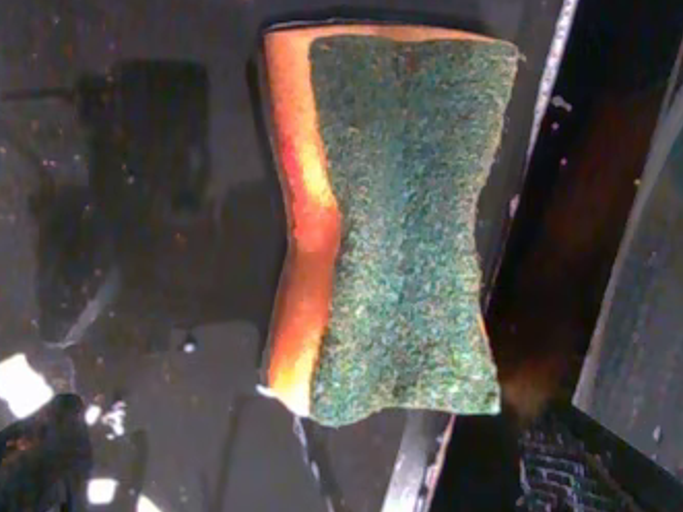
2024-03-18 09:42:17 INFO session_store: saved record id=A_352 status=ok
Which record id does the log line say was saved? The saved record id is A_352.
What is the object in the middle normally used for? Scrubbing dishes and surfaces
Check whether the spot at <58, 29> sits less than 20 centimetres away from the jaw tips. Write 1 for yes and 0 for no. 1
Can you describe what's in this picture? A scouring sponge with an orange body and a rough green face lies on a glossy black surface that shows reflections and bright spots of light.
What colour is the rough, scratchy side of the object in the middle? Dark green
